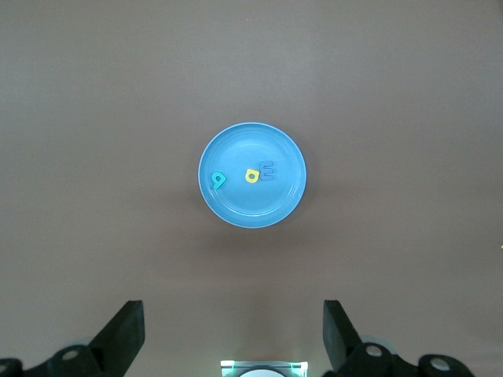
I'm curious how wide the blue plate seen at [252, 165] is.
19.7 cm.

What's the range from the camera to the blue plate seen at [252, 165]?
57.0 cm.

